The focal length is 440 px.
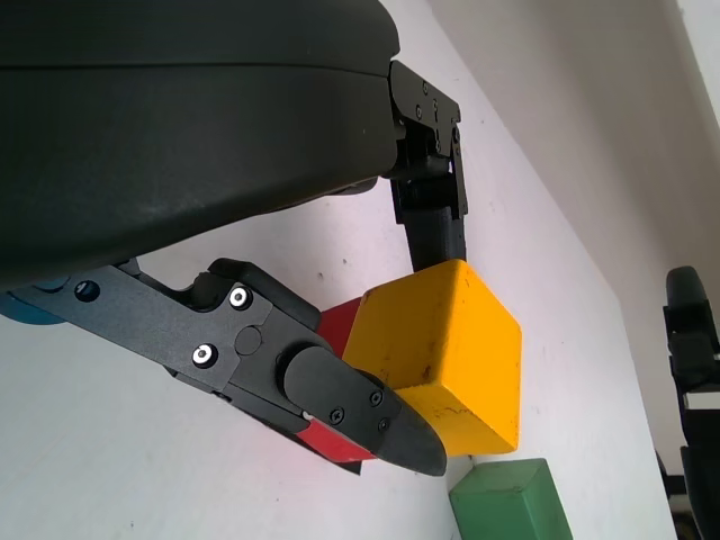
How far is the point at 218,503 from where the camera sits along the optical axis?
0.154 metres

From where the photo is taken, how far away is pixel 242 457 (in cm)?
16.3

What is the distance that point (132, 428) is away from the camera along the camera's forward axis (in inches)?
5.36

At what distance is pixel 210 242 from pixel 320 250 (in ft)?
0.216

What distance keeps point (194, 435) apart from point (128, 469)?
0.074 feet

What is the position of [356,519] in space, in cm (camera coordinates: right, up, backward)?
(-0.1, -11.5, -19.9)

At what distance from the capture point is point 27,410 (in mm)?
118

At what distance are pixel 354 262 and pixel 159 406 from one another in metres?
0.133

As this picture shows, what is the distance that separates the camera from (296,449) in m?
0.183

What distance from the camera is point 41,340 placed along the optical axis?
12.6 centimetres

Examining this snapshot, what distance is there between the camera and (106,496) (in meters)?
0.127

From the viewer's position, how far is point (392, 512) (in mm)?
218

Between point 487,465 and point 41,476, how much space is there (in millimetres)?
243

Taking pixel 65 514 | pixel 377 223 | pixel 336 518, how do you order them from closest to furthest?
pixel 65 514, pixel 336 518, pixel 377 223

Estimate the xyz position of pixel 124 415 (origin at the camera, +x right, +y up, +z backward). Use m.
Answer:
(-0.073, -0.046, -0.136)

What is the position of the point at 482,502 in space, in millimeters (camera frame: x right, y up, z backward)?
(68, -130, -241)

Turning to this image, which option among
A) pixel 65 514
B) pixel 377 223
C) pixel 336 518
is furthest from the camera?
pixel 377 223

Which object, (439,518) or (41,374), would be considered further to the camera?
(439,518)

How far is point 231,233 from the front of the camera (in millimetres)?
188

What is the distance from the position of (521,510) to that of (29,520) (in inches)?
8.41

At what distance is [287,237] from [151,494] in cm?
11.9

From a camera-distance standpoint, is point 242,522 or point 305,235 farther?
point 305,235

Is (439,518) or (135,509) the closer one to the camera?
(135,509)
